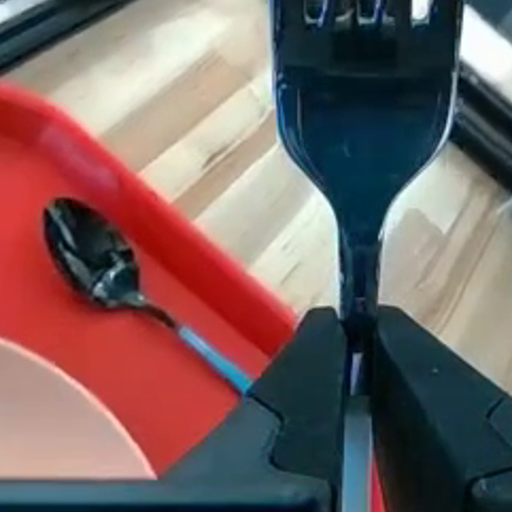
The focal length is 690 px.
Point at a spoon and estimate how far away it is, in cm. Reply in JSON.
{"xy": [92, 256], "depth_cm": 34.7}
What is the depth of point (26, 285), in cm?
34.7
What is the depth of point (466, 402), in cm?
7.4
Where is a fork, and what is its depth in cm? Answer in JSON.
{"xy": [366, 60], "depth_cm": 9.5}
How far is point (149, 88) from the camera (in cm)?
45.2
